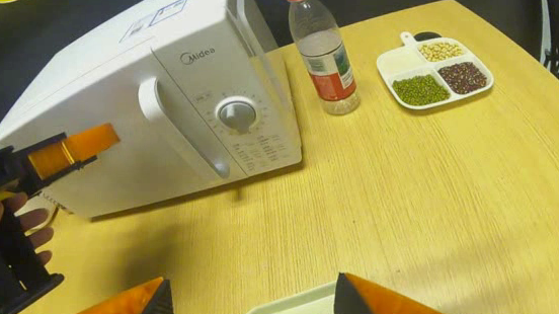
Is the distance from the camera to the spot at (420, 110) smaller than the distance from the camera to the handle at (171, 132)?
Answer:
no
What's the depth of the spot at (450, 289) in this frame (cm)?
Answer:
27.1 centimetres
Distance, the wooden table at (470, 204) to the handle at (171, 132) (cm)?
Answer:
34.4 centimetres
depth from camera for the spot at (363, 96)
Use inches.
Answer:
19.7 inches
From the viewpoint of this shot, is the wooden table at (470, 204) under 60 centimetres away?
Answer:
yes
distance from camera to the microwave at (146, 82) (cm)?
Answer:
30.9 centimetres
